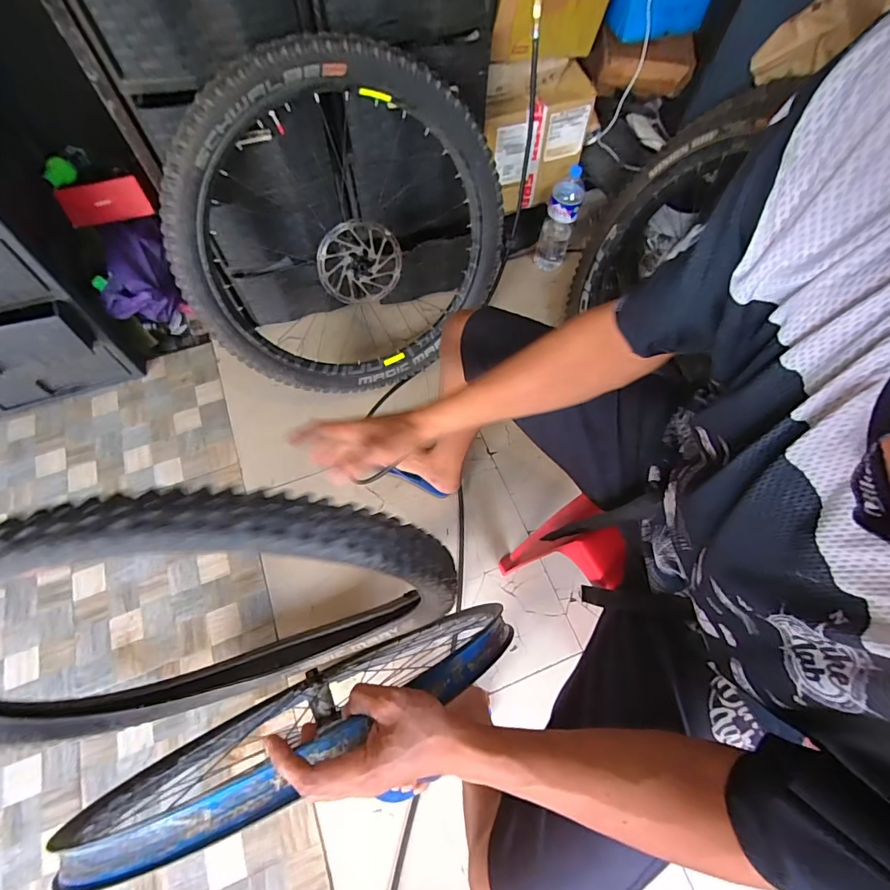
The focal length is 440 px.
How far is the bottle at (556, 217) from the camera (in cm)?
128.0
